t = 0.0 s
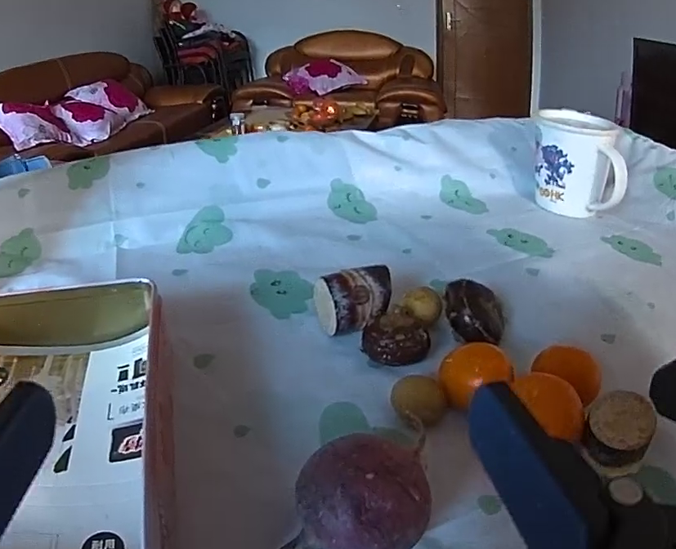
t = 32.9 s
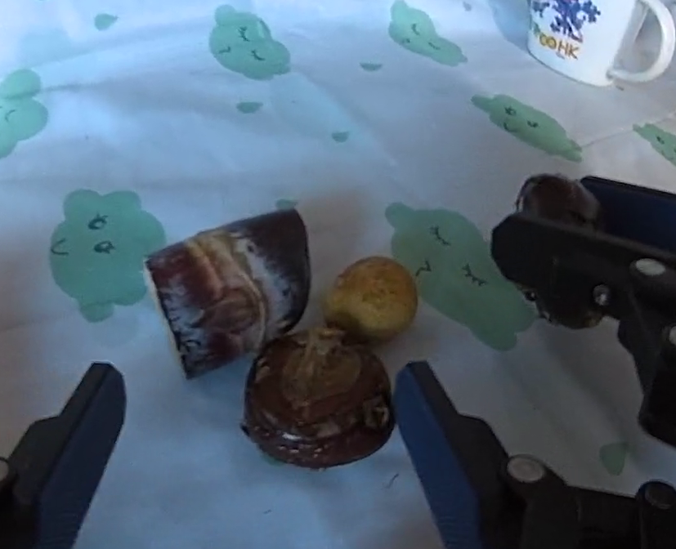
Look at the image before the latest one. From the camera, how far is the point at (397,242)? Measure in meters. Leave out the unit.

0.4

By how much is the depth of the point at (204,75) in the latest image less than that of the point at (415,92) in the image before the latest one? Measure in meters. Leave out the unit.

3.1

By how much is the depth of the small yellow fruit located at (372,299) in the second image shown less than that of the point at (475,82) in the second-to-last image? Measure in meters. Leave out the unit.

4.0

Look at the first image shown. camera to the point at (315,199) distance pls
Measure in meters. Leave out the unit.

0.5

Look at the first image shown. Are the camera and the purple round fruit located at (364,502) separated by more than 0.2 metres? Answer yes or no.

no

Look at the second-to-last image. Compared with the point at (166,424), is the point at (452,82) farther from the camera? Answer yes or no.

yes

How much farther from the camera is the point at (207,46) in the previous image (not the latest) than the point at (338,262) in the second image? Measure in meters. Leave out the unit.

3.6

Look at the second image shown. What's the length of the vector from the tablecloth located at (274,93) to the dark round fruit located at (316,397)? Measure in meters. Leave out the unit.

0.2

